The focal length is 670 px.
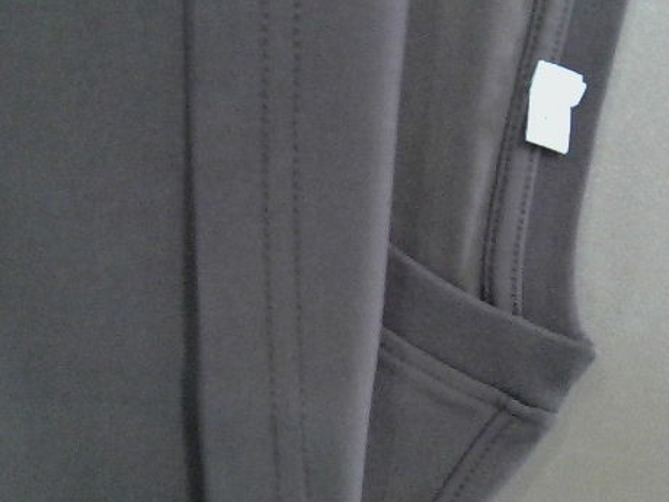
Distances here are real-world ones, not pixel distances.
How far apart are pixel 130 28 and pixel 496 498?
0.445 ft

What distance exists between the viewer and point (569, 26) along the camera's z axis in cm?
15.6

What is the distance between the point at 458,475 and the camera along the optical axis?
157 mm

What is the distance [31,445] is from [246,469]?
1.73 inches

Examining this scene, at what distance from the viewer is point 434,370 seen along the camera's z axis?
0.155 metres

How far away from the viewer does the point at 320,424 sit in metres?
0.145

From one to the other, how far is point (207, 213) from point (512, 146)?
0.071 meters

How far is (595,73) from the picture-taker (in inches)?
6.22

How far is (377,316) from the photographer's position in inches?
5.75

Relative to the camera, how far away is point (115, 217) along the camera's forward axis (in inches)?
5.54

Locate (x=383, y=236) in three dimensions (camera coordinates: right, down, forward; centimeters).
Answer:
(1.1, -0.3, 14.6)

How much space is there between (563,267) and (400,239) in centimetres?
4.1

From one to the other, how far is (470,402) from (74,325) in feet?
0.291

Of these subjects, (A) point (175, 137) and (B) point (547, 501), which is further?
(B) point (547, 501)

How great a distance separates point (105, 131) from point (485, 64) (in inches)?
3.29

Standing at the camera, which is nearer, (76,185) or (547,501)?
(76,185)

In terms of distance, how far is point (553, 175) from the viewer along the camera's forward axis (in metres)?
0.157

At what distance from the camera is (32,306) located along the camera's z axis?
13.9 centimetres

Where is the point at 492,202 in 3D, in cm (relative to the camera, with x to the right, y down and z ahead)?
(3.7, -1.1, 15.6)

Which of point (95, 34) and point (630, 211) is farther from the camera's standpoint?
point (630, 211)

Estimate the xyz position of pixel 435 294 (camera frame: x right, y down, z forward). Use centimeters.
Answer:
(2.3, 1.0, 15.4)
